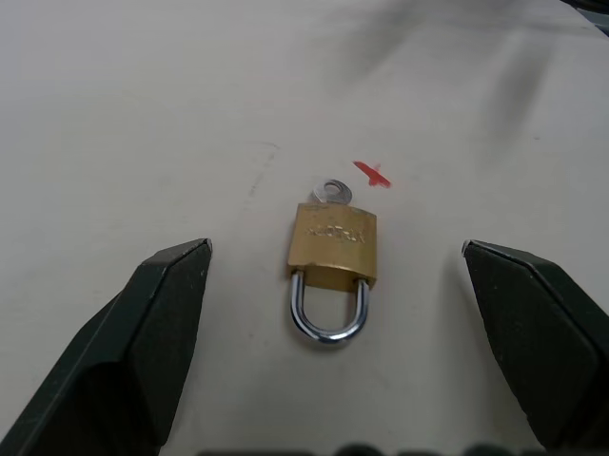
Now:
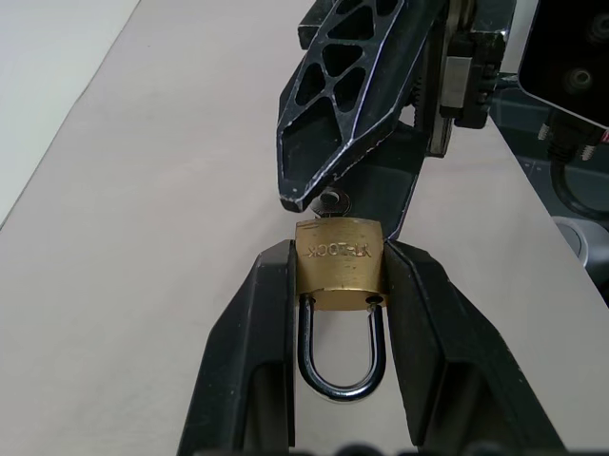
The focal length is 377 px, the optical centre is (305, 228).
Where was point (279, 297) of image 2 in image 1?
on the gripper
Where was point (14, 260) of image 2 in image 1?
out of view
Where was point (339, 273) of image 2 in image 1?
moved
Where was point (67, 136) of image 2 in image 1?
out of view
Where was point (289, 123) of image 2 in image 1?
moved
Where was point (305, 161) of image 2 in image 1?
moved
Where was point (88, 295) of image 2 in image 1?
out of view
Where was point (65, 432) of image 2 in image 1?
out of view
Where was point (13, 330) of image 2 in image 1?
out of view
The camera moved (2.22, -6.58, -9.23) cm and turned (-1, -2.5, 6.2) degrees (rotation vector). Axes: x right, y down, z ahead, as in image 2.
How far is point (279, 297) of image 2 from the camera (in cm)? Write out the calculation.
Match in image 1: it moves with the camera, so can't triangulate
Depth by eye ≈ 7.1 cm
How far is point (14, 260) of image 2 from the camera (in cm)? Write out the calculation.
Match in image 1: out of view, so can't triangulate
Depth by eye ≈ 23.2 cm
